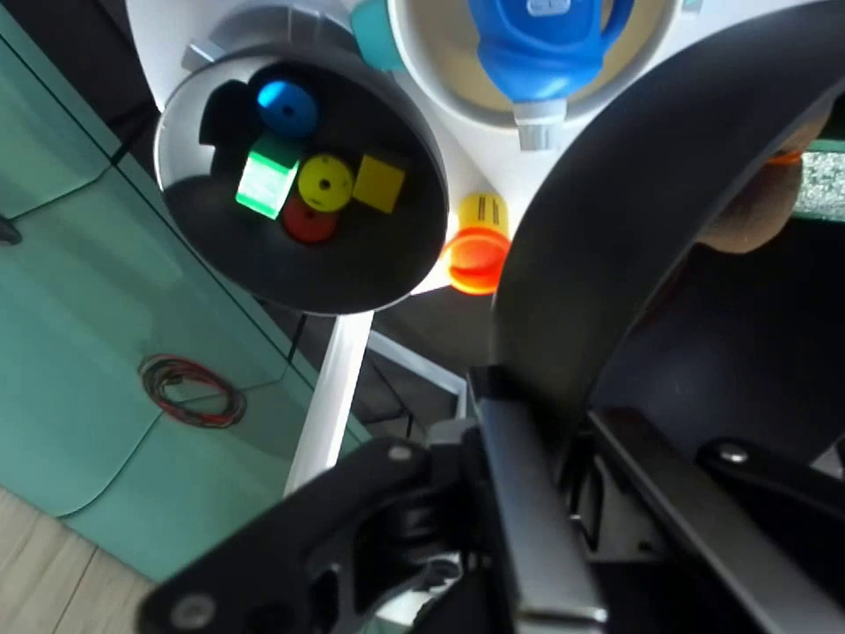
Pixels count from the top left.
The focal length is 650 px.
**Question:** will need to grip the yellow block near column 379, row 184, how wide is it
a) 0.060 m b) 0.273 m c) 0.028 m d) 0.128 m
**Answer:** c

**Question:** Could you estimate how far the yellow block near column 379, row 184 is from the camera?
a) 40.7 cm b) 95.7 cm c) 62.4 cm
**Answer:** a

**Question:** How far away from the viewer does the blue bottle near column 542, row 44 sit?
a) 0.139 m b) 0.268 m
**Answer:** b

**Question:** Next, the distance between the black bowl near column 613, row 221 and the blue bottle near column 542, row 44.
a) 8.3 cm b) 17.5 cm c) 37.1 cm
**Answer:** b

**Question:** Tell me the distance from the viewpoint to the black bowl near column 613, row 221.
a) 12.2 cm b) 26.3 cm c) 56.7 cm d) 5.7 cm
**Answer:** a

